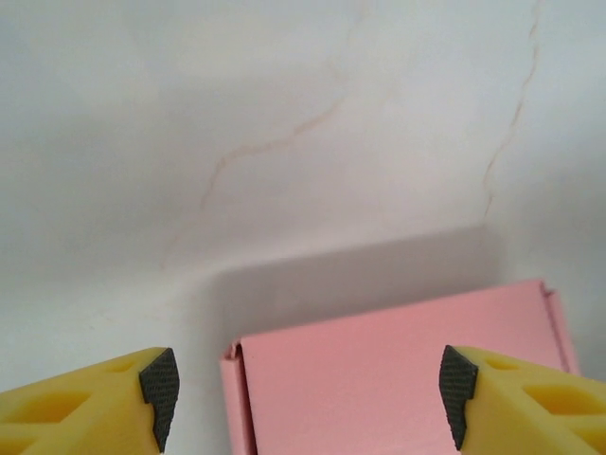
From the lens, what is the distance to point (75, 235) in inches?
7.31

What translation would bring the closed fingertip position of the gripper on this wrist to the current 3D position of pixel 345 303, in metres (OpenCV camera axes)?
(0.021, 0.006, 0.107)

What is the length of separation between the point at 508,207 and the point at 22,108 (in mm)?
276

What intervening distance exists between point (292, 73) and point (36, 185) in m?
0.148

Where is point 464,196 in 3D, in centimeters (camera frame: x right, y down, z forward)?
(9.5, -1.8, 22.0)

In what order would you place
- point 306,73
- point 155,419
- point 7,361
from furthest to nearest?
point 306,73 → point 7,361 → point 155,419

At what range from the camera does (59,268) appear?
0.182 meters

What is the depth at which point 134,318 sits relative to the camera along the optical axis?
0.604ft

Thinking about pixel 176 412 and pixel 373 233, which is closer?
pixel 176 412

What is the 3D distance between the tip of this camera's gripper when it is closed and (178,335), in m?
0.114

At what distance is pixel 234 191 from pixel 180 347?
0.275ft

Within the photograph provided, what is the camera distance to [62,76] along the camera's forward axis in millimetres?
196

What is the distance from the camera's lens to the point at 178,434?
179 millimetres

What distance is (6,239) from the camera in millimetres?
181

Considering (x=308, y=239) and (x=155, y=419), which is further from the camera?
(x=308, y=239)

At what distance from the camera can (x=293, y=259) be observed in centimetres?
20.0

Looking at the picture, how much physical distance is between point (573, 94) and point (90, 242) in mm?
305

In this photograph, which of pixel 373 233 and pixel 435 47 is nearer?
pixel 373 233

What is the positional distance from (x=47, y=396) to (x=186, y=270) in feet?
0.402

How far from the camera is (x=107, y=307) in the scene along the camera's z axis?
0.183 meters

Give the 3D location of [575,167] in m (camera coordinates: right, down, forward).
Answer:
(0.173, -0.038, 0.234)

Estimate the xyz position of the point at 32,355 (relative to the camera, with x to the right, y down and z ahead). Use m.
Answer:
(-0.129, 0.061, 0.175)

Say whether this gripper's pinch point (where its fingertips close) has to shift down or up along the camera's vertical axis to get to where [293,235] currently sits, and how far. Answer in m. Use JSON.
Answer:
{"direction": "up", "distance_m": 0.030}

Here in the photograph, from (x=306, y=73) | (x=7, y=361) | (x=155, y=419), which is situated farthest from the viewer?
(x=306, y=73)

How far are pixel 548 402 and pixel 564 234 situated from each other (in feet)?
0.637

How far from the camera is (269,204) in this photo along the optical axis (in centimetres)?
20.2

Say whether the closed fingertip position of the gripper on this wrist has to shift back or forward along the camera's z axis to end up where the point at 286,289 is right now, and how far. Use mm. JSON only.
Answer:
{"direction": "forward", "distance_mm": 103}
